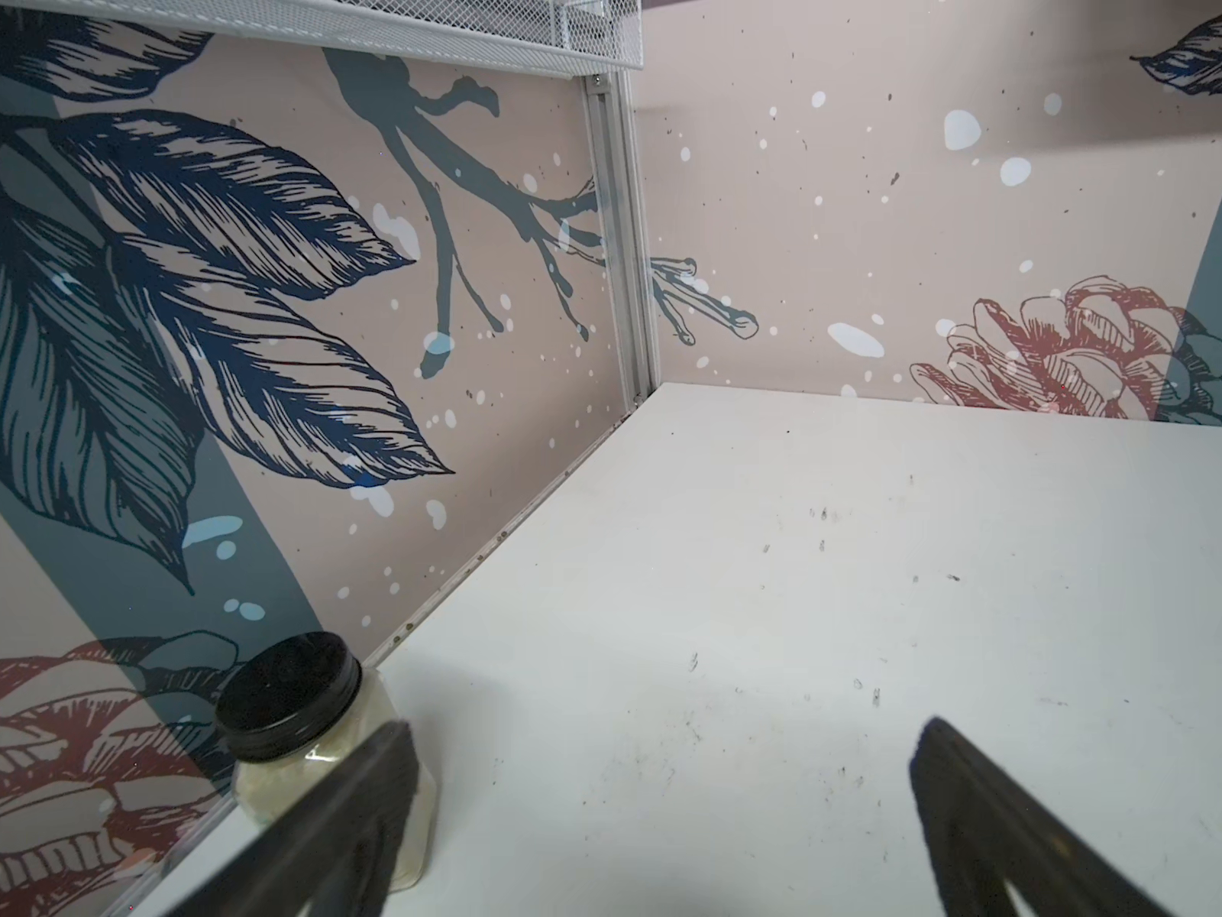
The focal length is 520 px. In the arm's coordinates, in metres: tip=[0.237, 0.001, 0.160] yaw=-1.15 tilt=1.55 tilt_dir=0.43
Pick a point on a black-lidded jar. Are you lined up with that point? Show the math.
Black-lidded jar: at (302, 740)
Where the gripper would land if it went straight down: below the picture
Error right in the picture ≈ -0.128 m
Error up in the picture ≈ 0.054 m
Picture right, in the arm's axes = (cos(yaw), sin(yaw)) = (cos(-1.15), sin(-1.15)) = (0.408, -0.913)
Picture up, in the arm's axes = (-sin(yaw), cos(yaw)) = (0.913, 0.408)
Move = error right × picture right + error up × picture up = -0.128 × (0.408, -0.913) + 0.054 × (0.913, 0.408) = (-0.003, 0.139) m
New position = tip + move = (0.237, 0.001) + (-0.003, 0.139) = (0.234, 0.140) m
Length of the move = √((-0.003)² + 0.139²) = 0.139 m
Lined up (within 0.02 m)? 0.139 ≥ 0.02, so no
